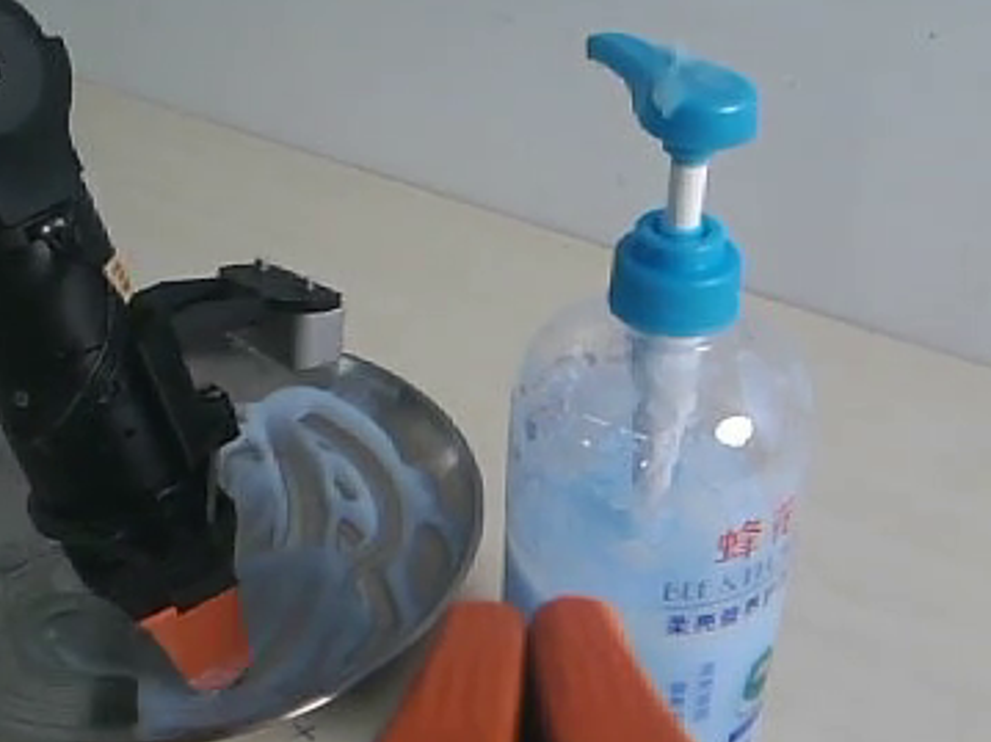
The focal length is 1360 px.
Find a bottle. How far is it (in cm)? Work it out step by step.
Location: (669, 519)
Endpoints: (515, 387), (807, 433)
Size in pixels = √((807 − 515)² + (433 − 387)²) = 296 px
Actual size ≈ 8.5 cm
Distance from the camera = focal length × actual size / size in pixels = 1360 × 8.5 / 296 = 39.1 cm
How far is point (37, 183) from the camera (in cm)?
41.1
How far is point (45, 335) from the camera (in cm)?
42.5
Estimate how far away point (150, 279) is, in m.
0.766
